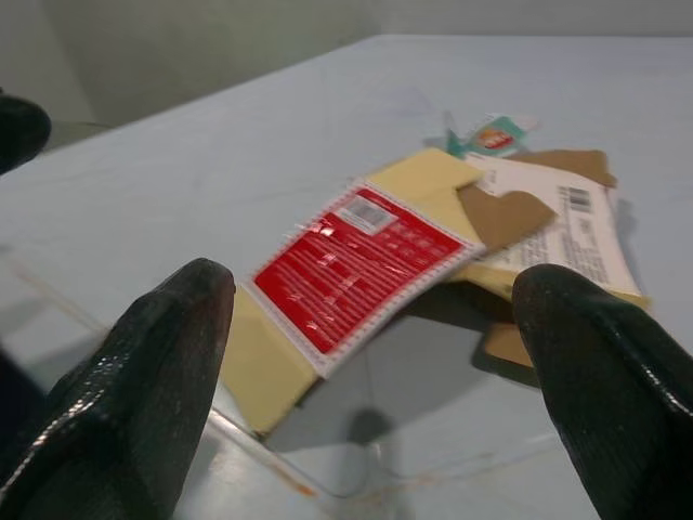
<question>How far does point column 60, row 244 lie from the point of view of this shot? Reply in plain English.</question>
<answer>30.0 cm.</answer>
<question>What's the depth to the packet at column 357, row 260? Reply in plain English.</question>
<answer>Estimated at 20.1 cm.</answer>
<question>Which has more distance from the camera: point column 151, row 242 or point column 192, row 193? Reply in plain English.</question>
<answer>Farther: point column 192, row 193</answer>
